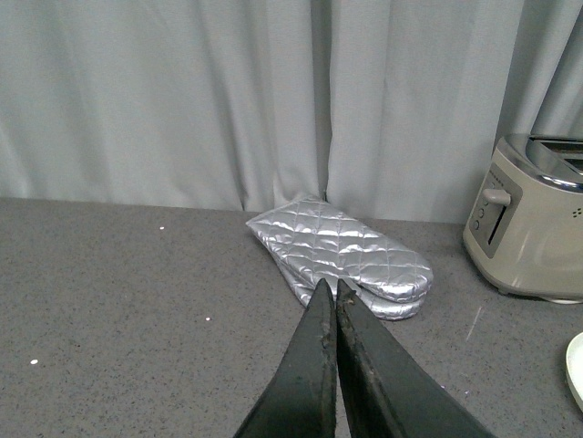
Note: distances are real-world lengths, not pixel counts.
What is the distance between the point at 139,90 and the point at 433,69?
1.456 feet

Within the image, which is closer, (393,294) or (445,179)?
(393,294)

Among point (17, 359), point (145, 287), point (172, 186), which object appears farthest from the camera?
point (172, 186)

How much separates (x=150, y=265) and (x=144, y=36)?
13.03 inches

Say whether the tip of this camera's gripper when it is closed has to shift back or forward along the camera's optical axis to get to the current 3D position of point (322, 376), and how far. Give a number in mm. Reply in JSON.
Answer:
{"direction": "back", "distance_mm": 37}

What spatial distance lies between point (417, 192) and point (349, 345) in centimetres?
60.3

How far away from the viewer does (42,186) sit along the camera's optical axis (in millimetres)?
671

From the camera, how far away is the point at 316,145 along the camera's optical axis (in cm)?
60.8

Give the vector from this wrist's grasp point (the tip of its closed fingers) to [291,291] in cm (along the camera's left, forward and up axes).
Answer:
(1.0, 40.3, -7.4)

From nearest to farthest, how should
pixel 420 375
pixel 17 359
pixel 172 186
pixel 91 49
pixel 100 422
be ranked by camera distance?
1. pixel 420 375
2. pixel 100 422
3. pixel 17 359
4. pixel 91 49
5. pixel 172 186

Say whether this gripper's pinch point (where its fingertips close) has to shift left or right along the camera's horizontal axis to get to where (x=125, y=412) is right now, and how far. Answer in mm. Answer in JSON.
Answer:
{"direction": "left", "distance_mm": 173}

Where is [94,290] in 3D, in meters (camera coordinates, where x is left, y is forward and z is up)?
(0.267, 0.490, -0.090)

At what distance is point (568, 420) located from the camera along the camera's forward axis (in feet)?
1.19

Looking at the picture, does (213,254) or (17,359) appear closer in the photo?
(17,359)

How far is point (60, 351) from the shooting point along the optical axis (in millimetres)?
408

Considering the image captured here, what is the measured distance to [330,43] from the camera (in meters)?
0.51

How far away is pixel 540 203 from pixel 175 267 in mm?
488

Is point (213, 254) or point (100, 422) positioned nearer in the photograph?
point (100, 422)

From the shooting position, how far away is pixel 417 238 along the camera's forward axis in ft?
2.03

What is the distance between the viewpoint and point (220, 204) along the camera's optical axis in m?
0.67

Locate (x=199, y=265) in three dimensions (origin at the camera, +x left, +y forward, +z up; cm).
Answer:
(13.6, 54.2, -6.2)

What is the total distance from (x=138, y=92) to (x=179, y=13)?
13.8 cm

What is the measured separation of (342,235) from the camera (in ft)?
1.84

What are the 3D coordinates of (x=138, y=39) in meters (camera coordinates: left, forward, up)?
(0.221, 0.522, 0.267)

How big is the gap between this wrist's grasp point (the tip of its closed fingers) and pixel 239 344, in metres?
0.35

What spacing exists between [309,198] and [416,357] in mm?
316

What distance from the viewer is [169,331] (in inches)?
17.22
